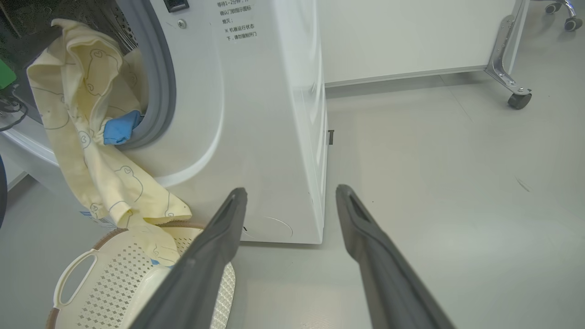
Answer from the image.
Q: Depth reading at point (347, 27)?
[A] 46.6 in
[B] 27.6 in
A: B
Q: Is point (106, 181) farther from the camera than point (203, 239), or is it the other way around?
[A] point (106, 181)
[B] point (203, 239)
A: A
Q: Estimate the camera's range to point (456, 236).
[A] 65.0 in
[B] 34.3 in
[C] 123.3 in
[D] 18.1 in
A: D
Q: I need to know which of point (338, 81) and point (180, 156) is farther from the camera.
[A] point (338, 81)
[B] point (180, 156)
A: A
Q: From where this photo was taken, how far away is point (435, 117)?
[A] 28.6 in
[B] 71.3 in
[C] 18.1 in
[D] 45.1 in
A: A
